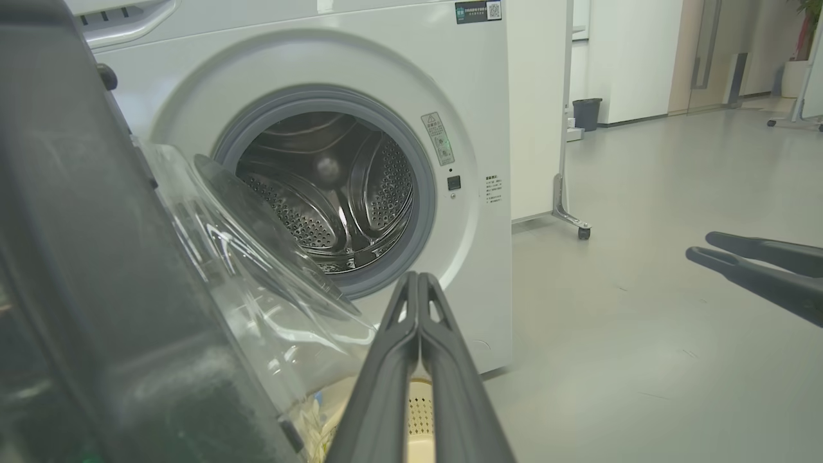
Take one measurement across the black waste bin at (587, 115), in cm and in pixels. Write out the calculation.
Real size ≈ 29.1 cm
Endpoints: (587, 99), (587, 131)
Size in pixels = 131 - 99 = 32 px
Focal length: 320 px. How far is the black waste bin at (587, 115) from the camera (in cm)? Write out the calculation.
Depth = focal length · real size / size in pixels = 320 · 29.1 / 32 = 291.0 cm
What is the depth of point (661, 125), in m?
3.07
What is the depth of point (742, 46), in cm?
279.1
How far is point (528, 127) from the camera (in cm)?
114.5
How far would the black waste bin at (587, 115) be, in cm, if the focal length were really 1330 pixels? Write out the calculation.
Depth = focal length · real size / size in pixels = 1330 · 29.1 / 32 = 1209.5 cm
